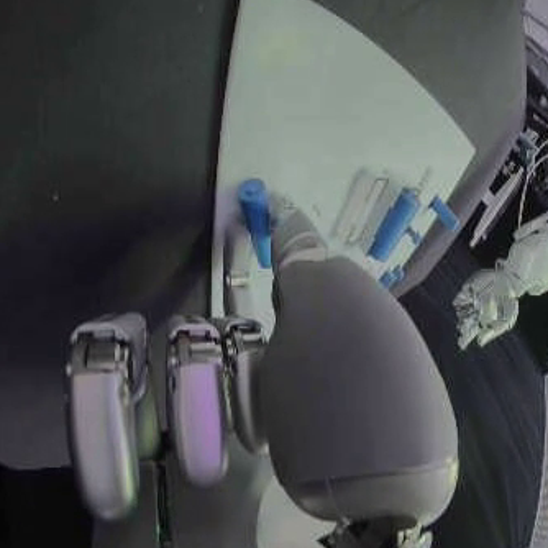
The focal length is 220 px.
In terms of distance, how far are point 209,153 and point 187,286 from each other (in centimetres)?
7.0

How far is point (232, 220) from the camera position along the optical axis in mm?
121

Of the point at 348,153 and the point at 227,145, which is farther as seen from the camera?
the point at 348,153

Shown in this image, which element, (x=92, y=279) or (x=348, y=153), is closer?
(x=92, y=279)

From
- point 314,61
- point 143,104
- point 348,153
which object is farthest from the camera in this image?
point 348,153

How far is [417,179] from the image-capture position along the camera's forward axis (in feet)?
0.67

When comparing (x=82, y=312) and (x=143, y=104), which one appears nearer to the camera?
(x=143, y=104)

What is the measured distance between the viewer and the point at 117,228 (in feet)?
0.29

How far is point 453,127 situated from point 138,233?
29.7cm

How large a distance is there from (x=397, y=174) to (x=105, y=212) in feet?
0.71

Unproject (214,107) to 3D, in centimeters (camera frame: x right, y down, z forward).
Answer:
(-2.5, -5.6, 8.2)

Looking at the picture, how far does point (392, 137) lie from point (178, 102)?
151 millimetres

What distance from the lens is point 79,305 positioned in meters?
0.09

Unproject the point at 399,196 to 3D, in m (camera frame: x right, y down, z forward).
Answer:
(0.103, -0.053, 0.163)

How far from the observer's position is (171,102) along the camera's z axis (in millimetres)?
71

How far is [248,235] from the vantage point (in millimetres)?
135

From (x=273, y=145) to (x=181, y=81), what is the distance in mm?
51

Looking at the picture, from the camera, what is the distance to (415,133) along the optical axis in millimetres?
156

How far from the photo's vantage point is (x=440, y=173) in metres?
0.23

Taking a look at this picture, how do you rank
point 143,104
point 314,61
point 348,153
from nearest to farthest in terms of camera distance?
point 143,104 → point 314,61 → point 348,153

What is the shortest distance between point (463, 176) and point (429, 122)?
0.23 metres

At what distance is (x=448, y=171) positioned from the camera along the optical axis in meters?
0.24

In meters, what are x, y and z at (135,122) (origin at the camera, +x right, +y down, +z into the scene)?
(-0.052, -0.047, 0.068)
